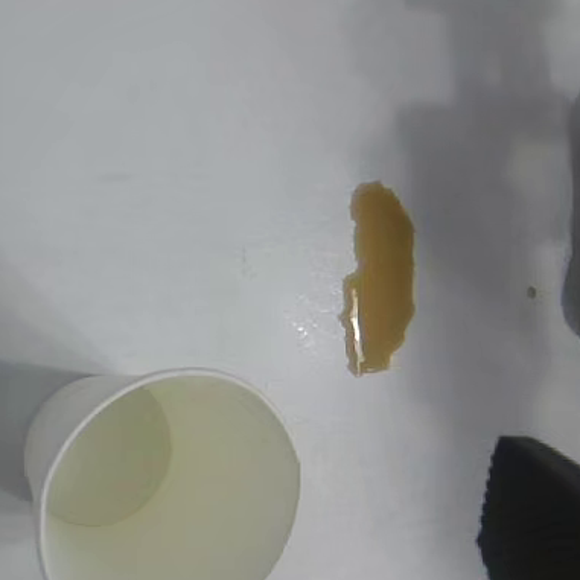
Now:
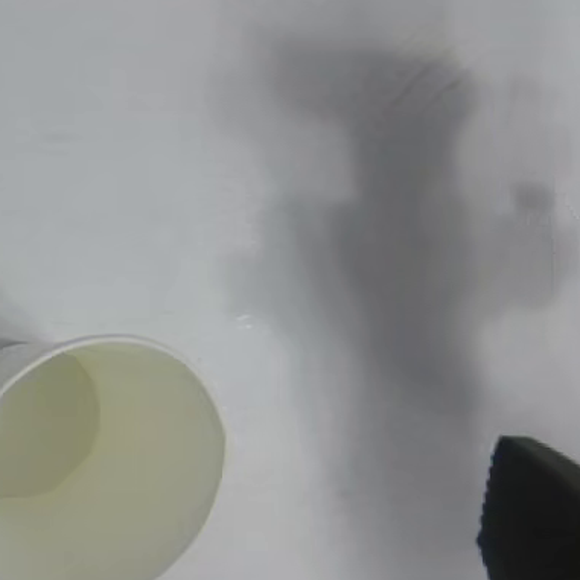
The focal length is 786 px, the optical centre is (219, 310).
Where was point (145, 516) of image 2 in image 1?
[222, 545]
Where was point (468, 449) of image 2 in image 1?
hidden
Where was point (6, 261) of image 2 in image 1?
[78, 296]
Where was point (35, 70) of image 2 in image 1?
[100, 112]
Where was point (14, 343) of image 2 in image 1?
[87, 375]
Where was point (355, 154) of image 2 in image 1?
[415, 176]
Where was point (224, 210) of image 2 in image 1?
[286, 238]
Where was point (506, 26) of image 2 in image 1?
[563, 40]
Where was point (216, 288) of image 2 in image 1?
[281, 315]
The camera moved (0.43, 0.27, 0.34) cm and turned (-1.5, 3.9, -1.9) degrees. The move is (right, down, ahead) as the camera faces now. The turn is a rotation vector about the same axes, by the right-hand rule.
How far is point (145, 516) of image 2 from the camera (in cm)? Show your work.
Same point in image 1: (222, 545)
Lens distortion: small
With the camera's turn undone = (222, 545) rotated by (1.5, -3.9, 1.9) degrees = (161, 522)
Parallax in x = 161 - 145 = 16 px
Pixels from centre = 161 - 219 = -58 px
Depth = (focal length · move right - pixels from centre · move ahead) / parallax = (786 · 0.43 - (-58) · 0.34) / 16 = (337.98 - (-19.72)) / 16 = 357.7 / 16 = 22.4 cm
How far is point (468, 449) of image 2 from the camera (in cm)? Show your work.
Same point in image 1: hidden, so can't triangulate
Estimated depth ≈ 35.7 cm
